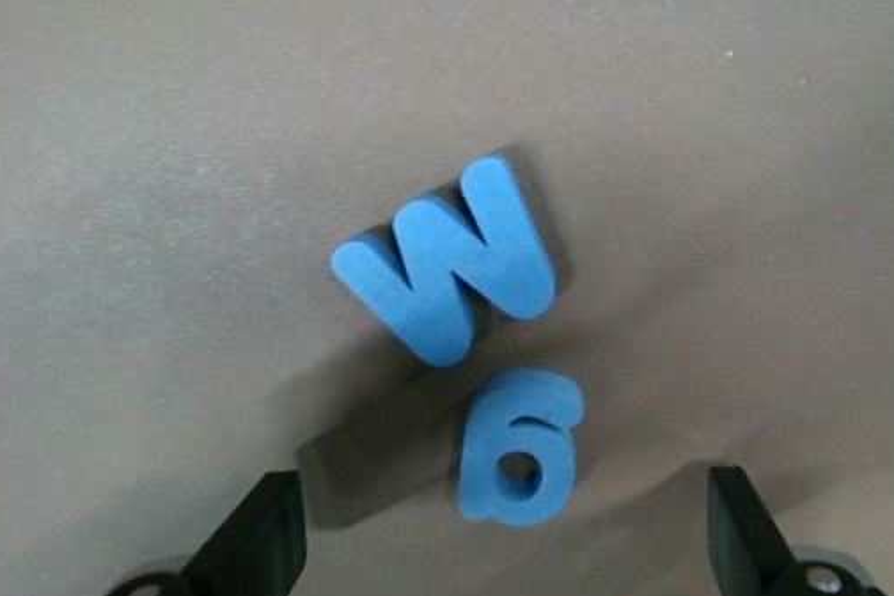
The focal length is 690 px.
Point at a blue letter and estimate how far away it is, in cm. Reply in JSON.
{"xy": [415, 291], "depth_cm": 13.3}
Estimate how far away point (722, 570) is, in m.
0.14
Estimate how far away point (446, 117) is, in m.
0.13
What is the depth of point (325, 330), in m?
0.14
